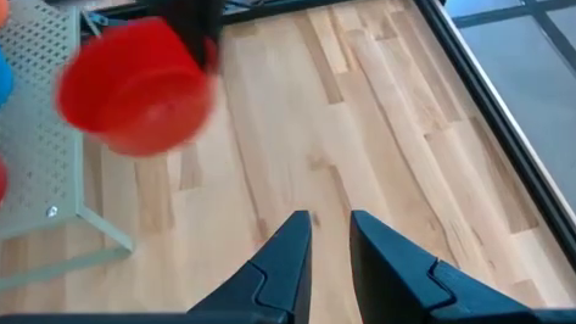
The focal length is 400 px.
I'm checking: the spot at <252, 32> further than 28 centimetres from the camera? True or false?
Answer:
true
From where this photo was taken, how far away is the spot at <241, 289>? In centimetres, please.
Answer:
around 6.5 centimetres
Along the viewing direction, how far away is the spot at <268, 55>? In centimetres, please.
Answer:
around 63.1 centimetres
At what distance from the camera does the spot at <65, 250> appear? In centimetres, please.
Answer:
around 49.0 centimetres
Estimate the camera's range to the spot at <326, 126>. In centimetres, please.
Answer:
around 56.3 centimetres
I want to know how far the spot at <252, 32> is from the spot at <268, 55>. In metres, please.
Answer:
around 0.059 metres
